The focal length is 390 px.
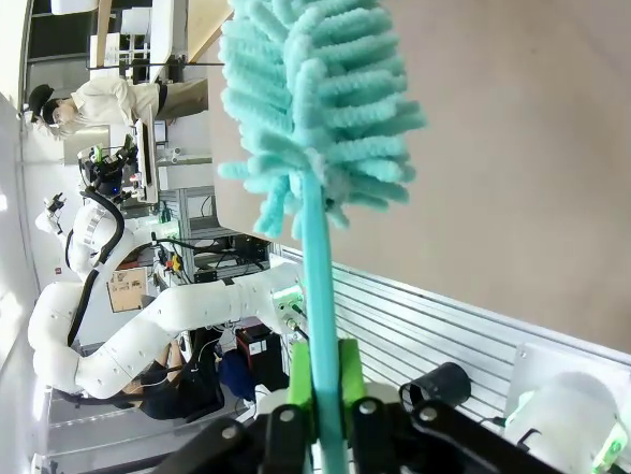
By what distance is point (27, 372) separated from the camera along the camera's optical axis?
3565mm

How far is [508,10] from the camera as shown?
0.983ft

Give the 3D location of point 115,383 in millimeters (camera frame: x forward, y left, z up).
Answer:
(759, 459, -331)

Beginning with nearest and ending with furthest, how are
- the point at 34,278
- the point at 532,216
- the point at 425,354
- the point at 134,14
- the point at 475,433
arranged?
1. the point at 475,433
2. the point at 532,216
3. the point at 425,354
4. the point at 134,14
5. the point at 34,278

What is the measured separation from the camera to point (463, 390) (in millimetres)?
572

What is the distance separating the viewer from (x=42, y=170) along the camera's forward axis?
478.5cm

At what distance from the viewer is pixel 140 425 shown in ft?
13.16

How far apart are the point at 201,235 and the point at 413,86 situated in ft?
6.94

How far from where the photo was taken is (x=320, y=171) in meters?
0.14

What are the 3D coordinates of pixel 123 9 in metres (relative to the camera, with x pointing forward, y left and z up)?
(4.709, 2.930, 3.512)

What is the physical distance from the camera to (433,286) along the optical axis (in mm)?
449

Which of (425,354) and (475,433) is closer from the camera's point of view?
(475,433)

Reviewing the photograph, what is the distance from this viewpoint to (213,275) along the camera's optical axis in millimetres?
2451

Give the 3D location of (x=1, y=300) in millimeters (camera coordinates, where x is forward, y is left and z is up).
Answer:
(3210, 3449, -665)

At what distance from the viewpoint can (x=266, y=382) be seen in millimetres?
2296

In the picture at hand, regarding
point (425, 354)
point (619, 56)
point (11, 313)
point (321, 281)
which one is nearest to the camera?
point (321, 281)

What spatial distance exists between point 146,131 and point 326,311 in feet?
7.49

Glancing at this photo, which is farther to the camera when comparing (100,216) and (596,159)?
(100,216)

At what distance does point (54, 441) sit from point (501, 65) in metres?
5.16

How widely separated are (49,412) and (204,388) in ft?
9.90

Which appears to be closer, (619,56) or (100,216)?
(619,56)

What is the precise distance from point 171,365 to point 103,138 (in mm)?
4153

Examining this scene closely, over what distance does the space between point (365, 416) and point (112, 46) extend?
17.234 feet
